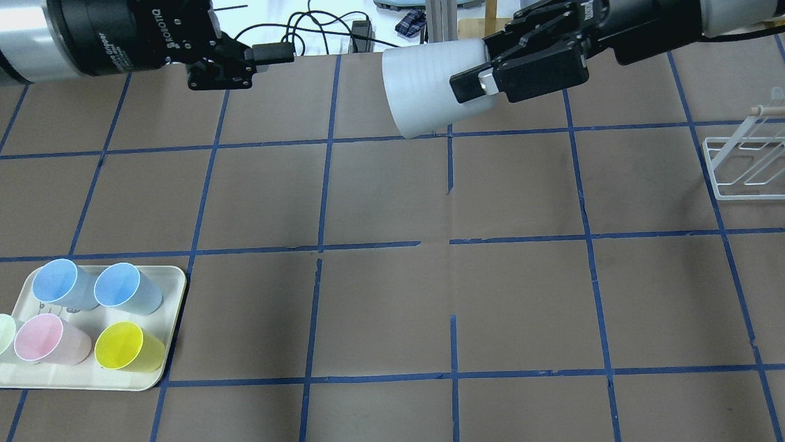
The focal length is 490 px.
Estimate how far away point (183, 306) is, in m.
0.861
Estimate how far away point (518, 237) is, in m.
0.879
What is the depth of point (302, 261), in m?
0.885
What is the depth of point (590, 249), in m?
0.865
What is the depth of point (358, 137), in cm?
99.0
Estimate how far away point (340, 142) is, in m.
0.987
